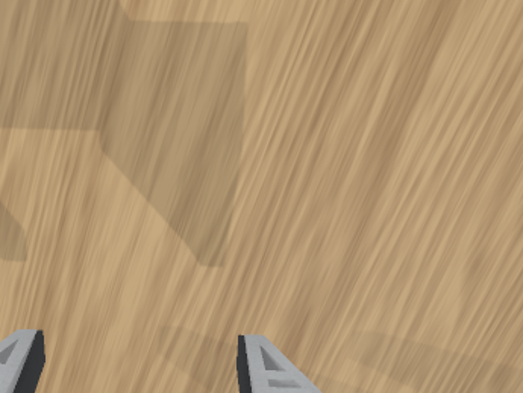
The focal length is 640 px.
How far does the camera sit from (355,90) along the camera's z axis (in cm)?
16.8

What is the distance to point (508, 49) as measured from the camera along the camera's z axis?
6.63 inches

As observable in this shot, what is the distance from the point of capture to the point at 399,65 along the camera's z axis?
0.547ft

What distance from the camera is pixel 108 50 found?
0.158 meters

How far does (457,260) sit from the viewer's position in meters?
0.186

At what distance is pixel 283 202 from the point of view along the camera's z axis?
0.576 feet

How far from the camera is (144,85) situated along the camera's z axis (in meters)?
0.161

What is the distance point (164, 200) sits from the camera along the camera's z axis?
0.172m
